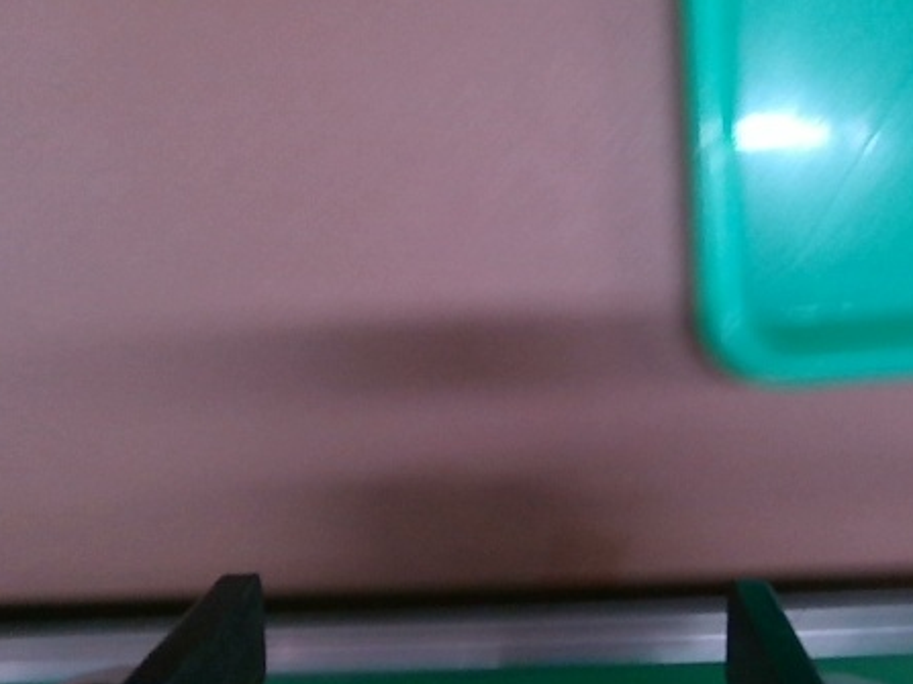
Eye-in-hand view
* **the tray at (856,229) above/below tool axis (wrist cam):** 8 cm up
* **the tray at (856,229) approach depth from the fingertips:** 14 cm
* **the tray at (856,229) left/right of gripper:** Right
